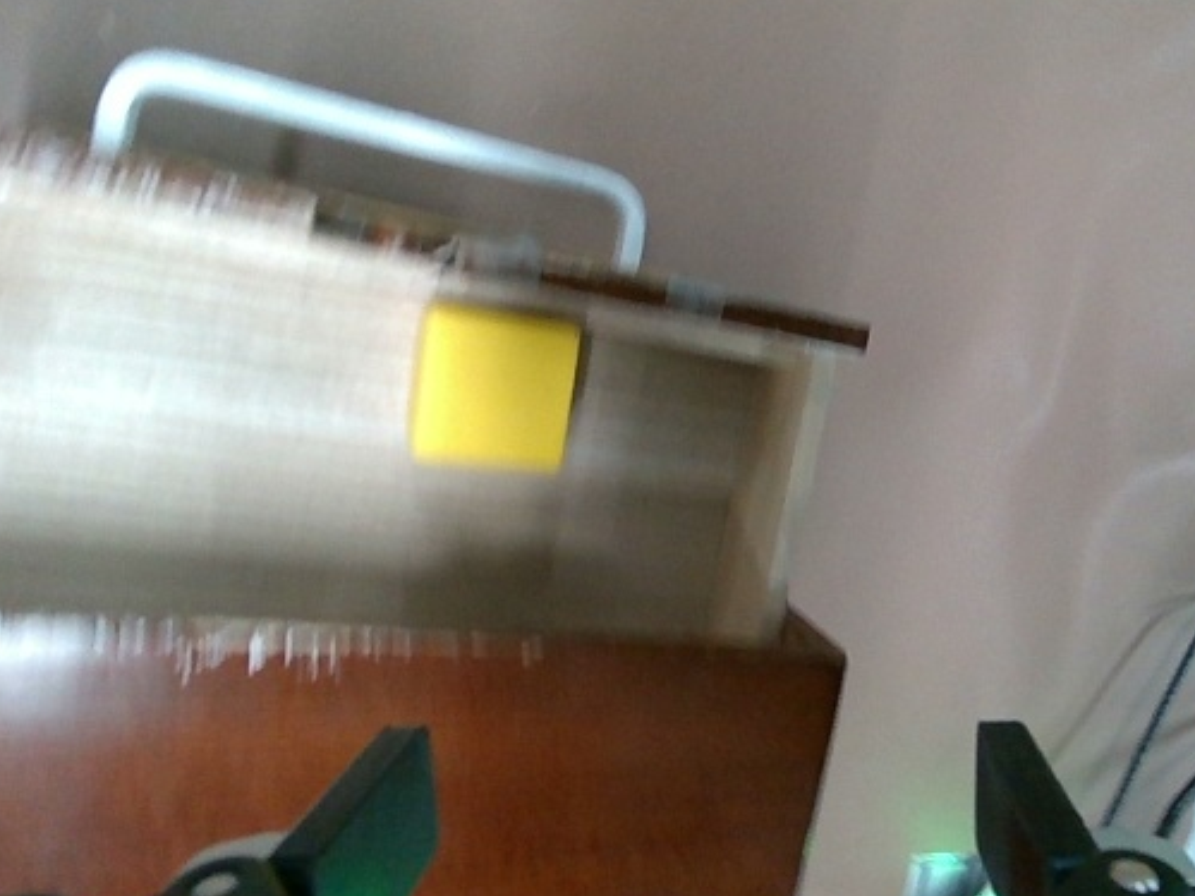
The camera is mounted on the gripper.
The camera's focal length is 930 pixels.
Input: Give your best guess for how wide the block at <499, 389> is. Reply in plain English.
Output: It measures about 5.5 cm.
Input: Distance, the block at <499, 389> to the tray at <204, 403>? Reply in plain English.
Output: It's about 10.3 cm.
